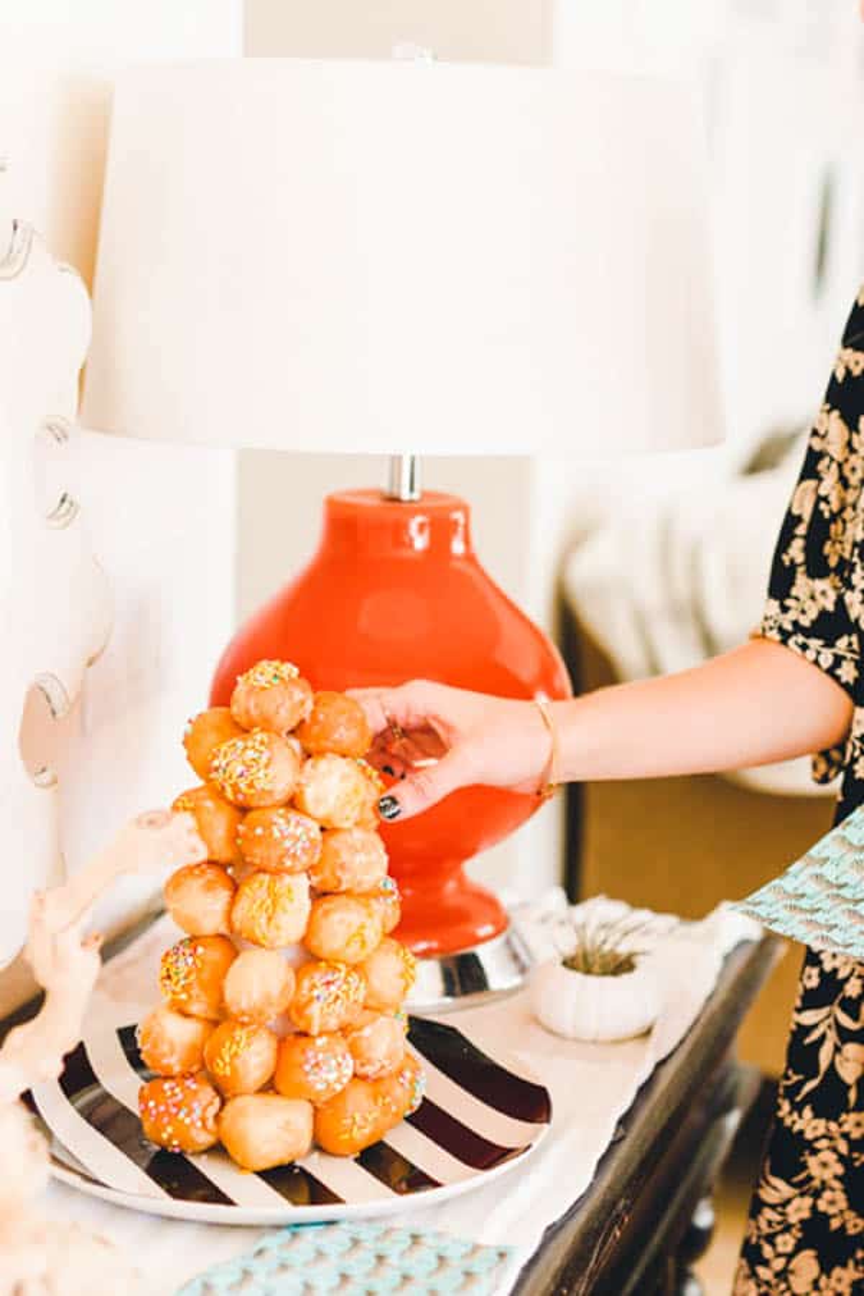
depth check: the glazed donut at (x=265, y=1131) beyond the white pumpkin planter? Answer yes or no.
Answer:
No
Give the 3D distance separating the black and white striped plate at (x=317, y=1185) and the donut tower at (x=281, y=938).
Answer:
Approx. 0.5 ft
What's the distance to the donut tower from the camera position?
Answer:
Approx. 5.0 ft
What's the range from the camera to the gold bracelet?
Answer:
Approx. 5.8 ft
